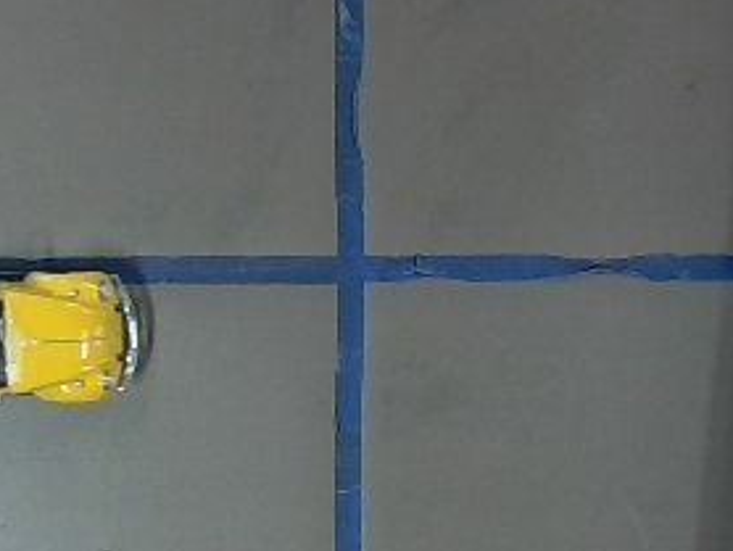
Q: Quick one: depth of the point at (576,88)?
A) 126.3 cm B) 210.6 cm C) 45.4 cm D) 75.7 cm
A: C) 45.4 cm
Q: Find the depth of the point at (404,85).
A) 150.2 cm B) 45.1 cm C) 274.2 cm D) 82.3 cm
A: B) 45.1 cm
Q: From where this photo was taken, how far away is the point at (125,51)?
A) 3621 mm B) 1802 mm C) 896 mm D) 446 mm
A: D) 446 mm
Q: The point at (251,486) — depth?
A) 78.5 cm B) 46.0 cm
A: B) 46.0 cm
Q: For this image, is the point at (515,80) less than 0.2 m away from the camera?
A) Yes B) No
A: B) No
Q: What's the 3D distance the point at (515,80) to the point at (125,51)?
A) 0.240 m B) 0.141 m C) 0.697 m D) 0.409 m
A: B) 0.141 m
